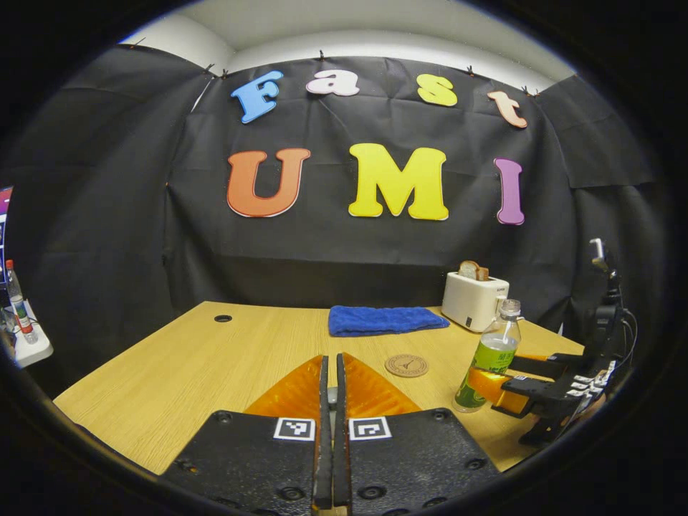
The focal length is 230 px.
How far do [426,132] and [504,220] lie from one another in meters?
0.467

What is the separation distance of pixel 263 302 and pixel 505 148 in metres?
1.167

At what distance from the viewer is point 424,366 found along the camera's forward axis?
0.389 m

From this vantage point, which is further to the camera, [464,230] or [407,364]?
[464,230]

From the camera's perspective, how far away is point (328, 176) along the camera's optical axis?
2.370 feet

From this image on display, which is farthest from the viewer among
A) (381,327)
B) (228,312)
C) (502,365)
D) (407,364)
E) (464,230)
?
(464,230)

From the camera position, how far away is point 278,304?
73.5 centimetres

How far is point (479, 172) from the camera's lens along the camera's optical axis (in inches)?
27.31

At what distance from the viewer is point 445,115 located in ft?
2.301

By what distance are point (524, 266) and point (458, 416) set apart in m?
0.748

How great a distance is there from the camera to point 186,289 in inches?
28.56

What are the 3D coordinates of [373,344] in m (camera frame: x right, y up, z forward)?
(0.072, -0.230, 0.501)

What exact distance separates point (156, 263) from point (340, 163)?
0.790 meters

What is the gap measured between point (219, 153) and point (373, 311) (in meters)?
0.870

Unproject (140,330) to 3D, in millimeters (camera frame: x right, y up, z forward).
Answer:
(-733, -293, 540)

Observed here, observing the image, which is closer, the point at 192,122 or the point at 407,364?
the point at 407,364

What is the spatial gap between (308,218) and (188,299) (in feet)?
1.928

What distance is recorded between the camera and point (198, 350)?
381 millimetres

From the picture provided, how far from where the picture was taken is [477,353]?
0.240 meters

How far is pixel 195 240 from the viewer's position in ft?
2.338

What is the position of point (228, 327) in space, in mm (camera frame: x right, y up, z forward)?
(-305, -208, 526)

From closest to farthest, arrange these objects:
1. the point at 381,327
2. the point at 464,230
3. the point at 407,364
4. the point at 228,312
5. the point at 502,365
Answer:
the point at 502,365 < the point at 407,364 < the point at 381,327 < the point at 228,312 < the point at 464,230

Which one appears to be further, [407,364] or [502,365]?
[407,364]
